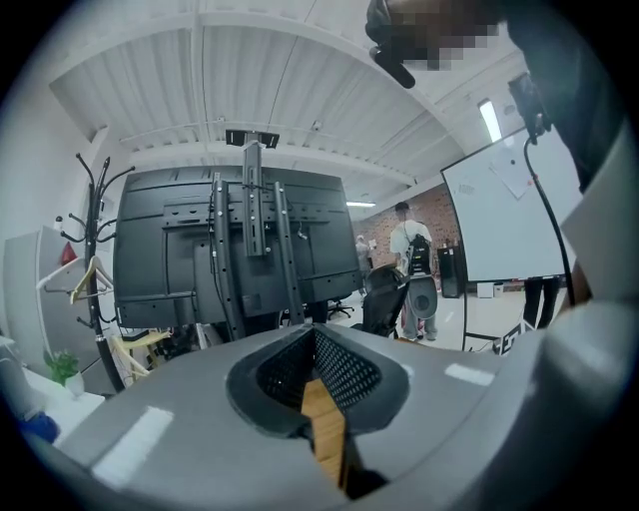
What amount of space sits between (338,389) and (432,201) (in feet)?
14.477

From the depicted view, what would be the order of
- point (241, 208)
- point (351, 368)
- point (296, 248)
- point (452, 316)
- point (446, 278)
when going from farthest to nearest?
point (446, 278)
point (452, 316)
point (296, 248)
point (241, 208)
point (351, 368)

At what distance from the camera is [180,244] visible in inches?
17.79

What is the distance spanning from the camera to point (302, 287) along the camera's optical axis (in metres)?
0.617

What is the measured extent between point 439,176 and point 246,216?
14.441ft

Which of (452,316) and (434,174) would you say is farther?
(434,174)

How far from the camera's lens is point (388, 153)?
2.326 m

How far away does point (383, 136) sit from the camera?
1.893 m

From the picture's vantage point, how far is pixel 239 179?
22.75 inches

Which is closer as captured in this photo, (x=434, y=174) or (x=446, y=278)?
(x=446, y=278)

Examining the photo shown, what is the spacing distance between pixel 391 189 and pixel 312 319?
379.1 centimetres

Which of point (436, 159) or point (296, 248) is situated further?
point (436, 159)

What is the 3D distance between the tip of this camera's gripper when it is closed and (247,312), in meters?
0.498

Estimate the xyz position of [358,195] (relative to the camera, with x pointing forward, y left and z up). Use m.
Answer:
(3.658, -1.059, 1.506)

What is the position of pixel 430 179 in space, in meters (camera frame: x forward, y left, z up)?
(3.038, -2.840, 1.874)

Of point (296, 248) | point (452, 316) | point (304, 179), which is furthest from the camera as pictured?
point (452, 316)

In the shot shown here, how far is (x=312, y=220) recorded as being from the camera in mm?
621

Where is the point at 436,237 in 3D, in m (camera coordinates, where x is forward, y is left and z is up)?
(3.173, -2.963, 0.412)

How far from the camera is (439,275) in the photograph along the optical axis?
2986 mm

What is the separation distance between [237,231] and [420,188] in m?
4.319

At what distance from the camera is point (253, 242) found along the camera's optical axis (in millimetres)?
499

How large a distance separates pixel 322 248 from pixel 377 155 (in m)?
2.684

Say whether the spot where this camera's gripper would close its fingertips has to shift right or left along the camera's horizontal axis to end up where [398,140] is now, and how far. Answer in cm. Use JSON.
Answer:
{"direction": "right", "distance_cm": 133.2}

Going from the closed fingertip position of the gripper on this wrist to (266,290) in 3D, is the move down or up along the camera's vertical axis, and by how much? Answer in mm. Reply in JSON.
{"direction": "down", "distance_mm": 86}

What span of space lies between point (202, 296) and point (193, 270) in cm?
10.5

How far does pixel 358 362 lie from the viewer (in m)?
0.067

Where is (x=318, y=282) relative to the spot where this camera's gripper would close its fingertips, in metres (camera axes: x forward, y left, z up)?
(0.539, 0.007, -0.075)
